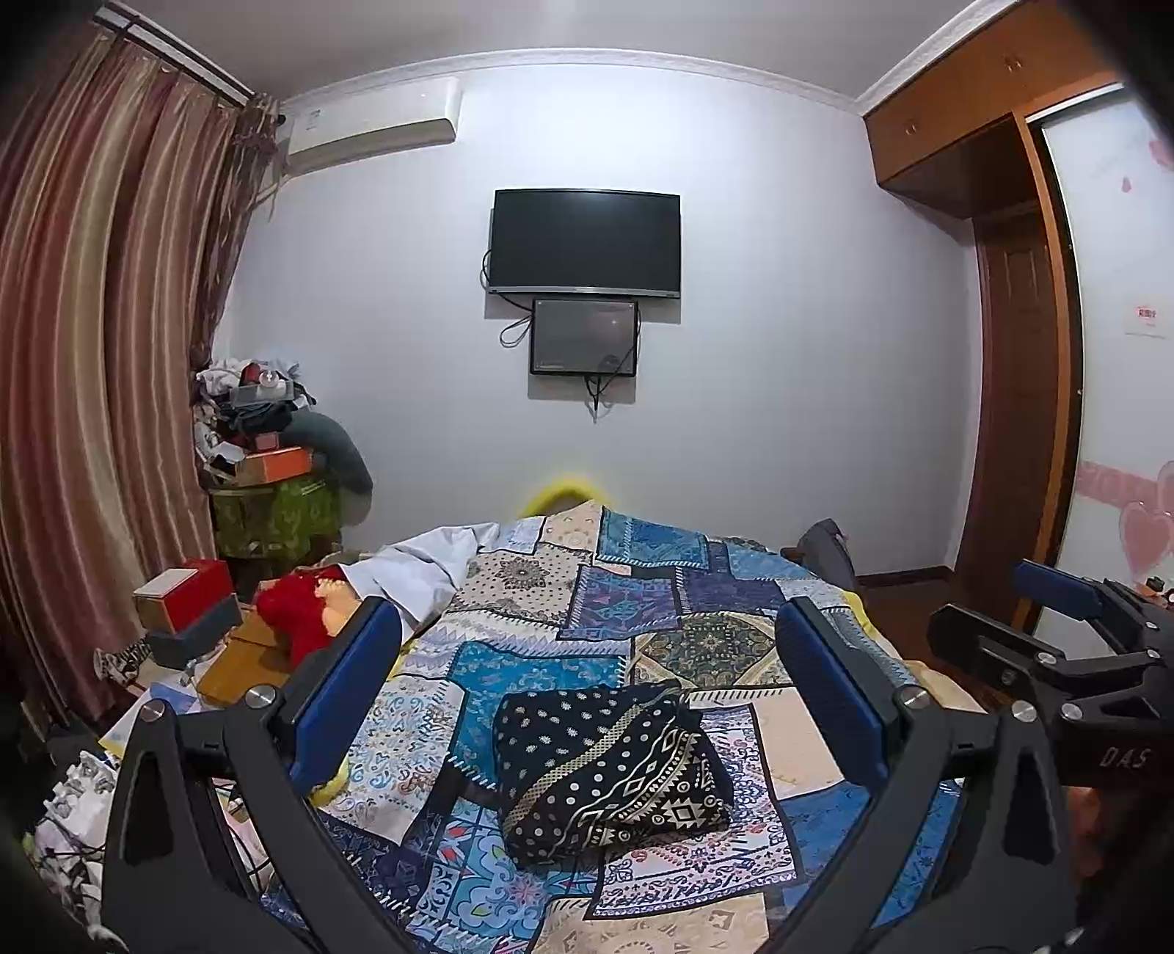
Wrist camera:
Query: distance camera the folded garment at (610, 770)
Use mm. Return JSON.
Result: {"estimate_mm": 368}
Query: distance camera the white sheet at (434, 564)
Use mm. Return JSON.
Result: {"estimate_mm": 925}
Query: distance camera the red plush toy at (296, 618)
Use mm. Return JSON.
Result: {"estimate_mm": 592}
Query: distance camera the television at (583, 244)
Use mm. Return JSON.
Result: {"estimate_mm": 1604}
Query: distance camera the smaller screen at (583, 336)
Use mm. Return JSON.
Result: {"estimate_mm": 1664}
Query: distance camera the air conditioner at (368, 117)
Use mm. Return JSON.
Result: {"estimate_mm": 1372}
